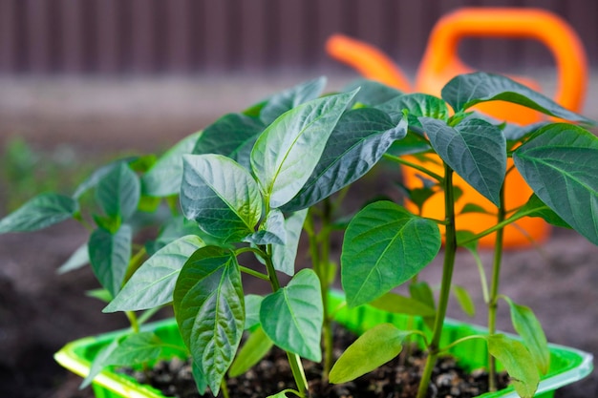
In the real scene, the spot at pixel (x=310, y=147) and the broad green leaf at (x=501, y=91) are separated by thirteen centimetres, point to point.
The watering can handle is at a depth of one hundred eighteen centimetres.
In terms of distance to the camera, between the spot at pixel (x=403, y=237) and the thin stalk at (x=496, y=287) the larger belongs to the thin stalk at (x=496, y=287).
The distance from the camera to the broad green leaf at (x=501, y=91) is sixty-one centimetres.
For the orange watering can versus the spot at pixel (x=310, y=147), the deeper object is the orange watering can.
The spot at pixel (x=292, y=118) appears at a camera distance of fifty-seven centimetres.
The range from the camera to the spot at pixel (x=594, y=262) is one hundred eighteen centimetres.
